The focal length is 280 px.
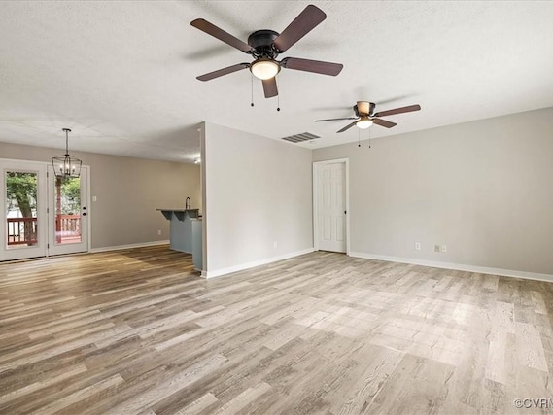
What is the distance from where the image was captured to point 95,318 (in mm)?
2913

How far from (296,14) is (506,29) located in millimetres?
1746

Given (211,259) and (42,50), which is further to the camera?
(211,259)

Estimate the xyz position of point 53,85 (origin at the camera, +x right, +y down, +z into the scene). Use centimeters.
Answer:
(-255, -140, 304)

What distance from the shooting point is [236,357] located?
2205 mm

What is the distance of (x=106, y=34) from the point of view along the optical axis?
2187 millimetres

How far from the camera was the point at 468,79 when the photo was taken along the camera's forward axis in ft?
10.7

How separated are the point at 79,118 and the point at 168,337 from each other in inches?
149

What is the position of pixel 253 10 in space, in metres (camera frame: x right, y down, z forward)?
(-0.18, -1.44, 2.01)

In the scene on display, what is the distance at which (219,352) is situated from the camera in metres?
2.27

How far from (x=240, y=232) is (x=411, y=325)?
10.3 ft

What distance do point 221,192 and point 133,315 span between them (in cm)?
239

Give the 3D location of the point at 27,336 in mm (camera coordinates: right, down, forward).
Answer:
(-2353, 1221, 2499)

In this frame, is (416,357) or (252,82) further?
(252,82)

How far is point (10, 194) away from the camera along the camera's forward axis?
5767mm

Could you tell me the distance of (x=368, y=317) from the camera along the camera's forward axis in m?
3.01

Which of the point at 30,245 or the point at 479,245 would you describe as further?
the point at 30,245

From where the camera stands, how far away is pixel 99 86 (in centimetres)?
311

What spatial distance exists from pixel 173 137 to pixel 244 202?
6.81ft

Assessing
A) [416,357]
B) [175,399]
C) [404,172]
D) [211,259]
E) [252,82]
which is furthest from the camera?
[404,172]

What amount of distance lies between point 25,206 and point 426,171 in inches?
337

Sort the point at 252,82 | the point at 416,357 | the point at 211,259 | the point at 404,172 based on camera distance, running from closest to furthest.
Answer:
1. the point at 416,357
2. the point at 252,82
3. the point at 211,259
4. the point at 404,172

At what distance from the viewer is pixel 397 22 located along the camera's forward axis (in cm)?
221
